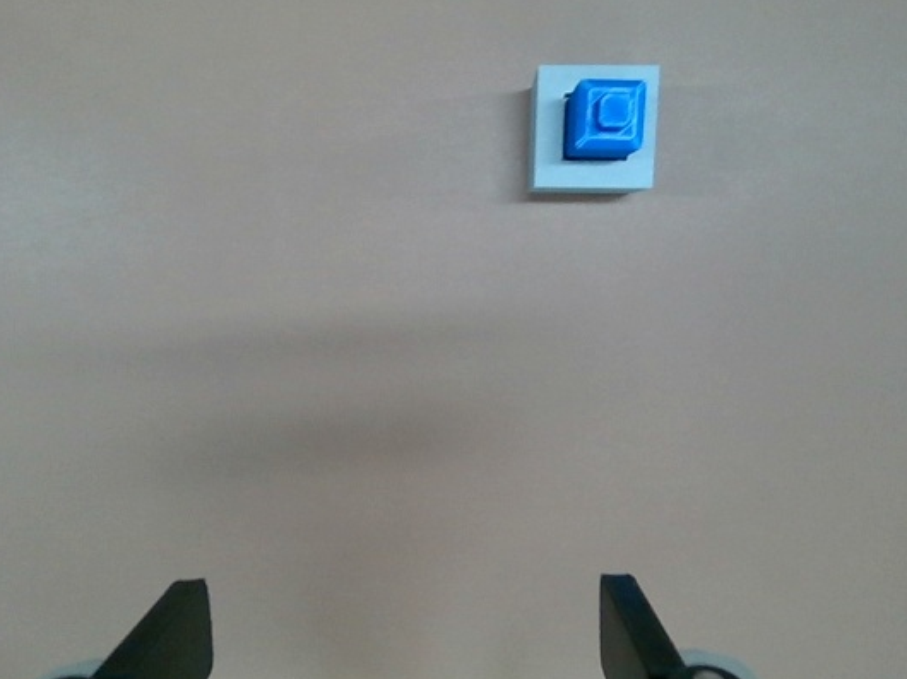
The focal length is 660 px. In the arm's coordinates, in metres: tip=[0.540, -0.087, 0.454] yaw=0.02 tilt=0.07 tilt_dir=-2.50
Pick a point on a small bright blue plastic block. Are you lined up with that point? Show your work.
Small bright blue plastic block: at (606, 110)
Going straight down, the gripper lands at: (473, 319)
Offset right in the image ≈ 0.097 m
Offset up in the image ≈ 0.157 m
Image right, in the arm's axes = (cos(yaw), sin(yaw)) = (cos(0.02), sin(0.02)) = (1.000, 0.020)
Image up, in the arm's axes = (-sin(yaw), cos(yaw)) = (-0.020, 1.000)
Move = offset right × image right + offset up × image up = 0.097 × (1.000, 0.020) + 0.157 × (-0.020, 1.000) = (0.094, 0.159) m
New position = tip + move = (0.540, -0.087) + (0.094, 0.159) = (0.634, 0.072) m
Length of the move = √(0.094² + 0.159²) = 0.185 m
Lined up (within 0.02 m)? 0.185 ≥ 0.02, so no
